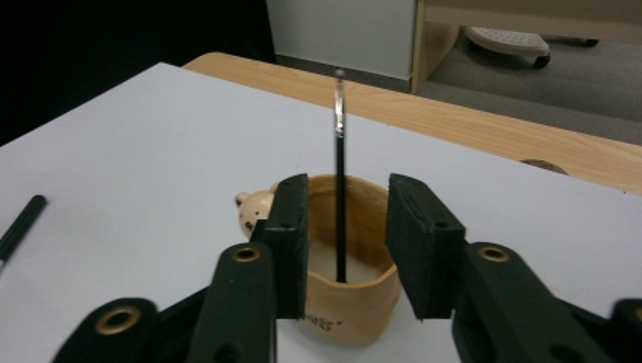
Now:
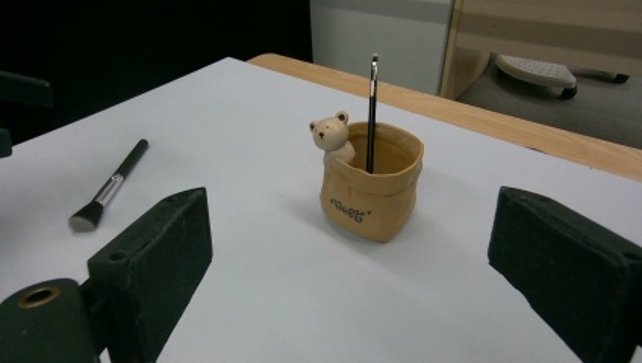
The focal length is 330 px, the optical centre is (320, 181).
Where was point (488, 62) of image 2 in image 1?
[458, 34]
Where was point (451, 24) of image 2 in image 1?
out of view
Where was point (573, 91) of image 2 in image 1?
[546, 59]
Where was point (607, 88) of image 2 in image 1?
[579, 53]
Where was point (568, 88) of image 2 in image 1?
[541, 56]
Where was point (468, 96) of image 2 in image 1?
[441, 72]
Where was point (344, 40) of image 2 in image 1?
[305, 22]
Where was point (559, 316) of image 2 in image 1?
on the gripper
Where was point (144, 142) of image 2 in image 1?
[40, 199]
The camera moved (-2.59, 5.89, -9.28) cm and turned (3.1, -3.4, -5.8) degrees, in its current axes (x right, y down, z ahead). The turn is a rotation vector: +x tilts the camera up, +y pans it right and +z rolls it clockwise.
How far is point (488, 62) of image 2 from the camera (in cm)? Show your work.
In image 1: (458, 34)
Lens distortion: small
Without the rotation = (458, 34) rotated by (-3.1, 3.4, 5.8) degrees = (492, 67)
Parallax in y = 67 - 62 = 5 px, too small to triangulate
Depth by eye ≈ 188.1 cm
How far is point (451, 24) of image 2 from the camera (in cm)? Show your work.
In image 1: out of view, so can't triangulate
Depth by eye ≈ 132.9 cm
